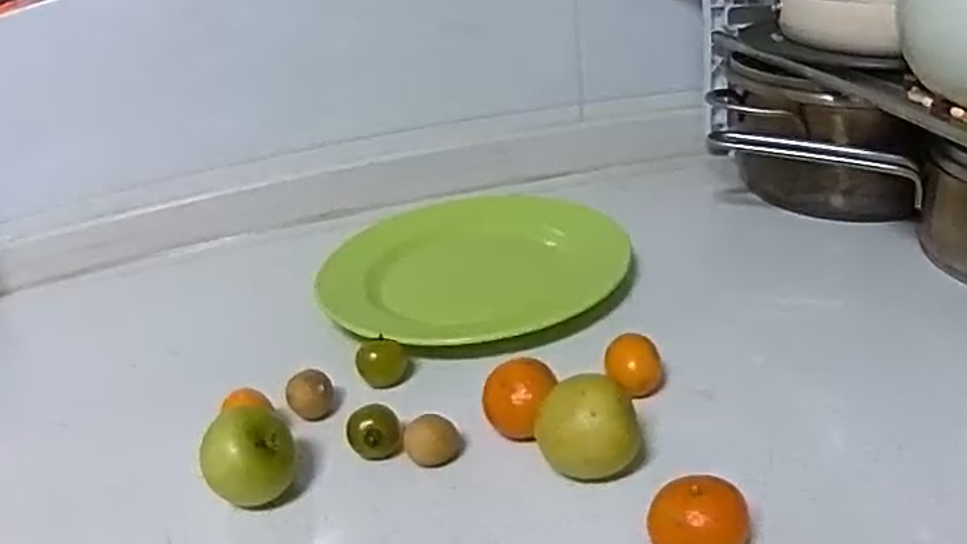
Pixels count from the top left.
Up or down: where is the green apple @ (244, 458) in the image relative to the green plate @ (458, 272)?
down
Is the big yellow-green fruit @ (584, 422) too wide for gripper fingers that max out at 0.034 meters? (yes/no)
yes
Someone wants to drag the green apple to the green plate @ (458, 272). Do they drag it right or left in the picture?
right
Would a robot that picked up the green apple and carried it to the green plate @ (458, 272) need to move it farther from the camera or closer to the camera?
farther
